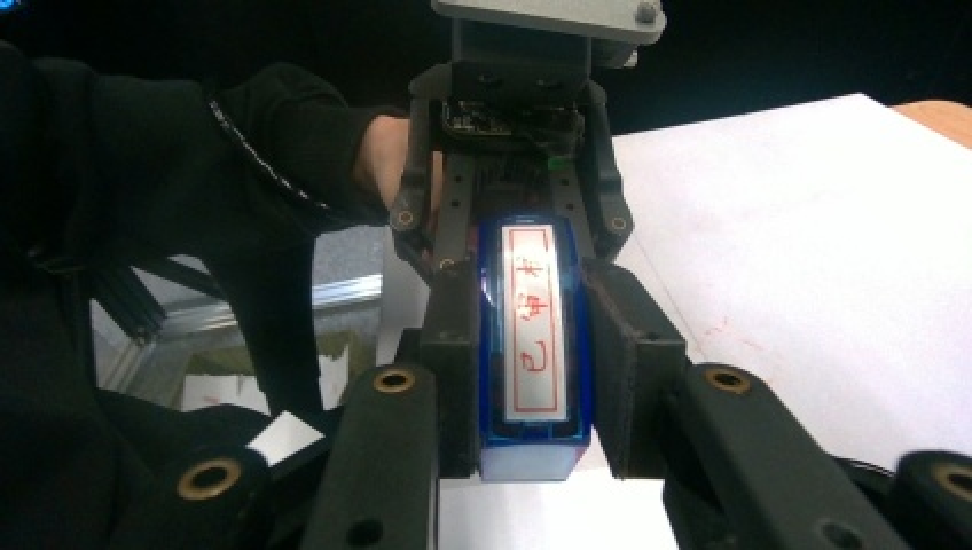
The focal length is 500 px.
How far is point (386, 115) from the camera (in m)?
0.261
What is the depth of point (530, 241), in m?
0.094
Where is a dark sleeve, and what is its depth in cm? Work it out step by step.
Pixel: (170, 193)
Endpoints: (53, 160), (353, 155)
Apparent size = √((353 - 53)² + (160 - 155)²) = 300 px
Actual size ≈ 15.7 cm
Depth = focal length · actual size / apparent size = 500 · 15.7 / 300 = 26.2 cm
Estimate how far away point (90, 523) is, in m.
0.226
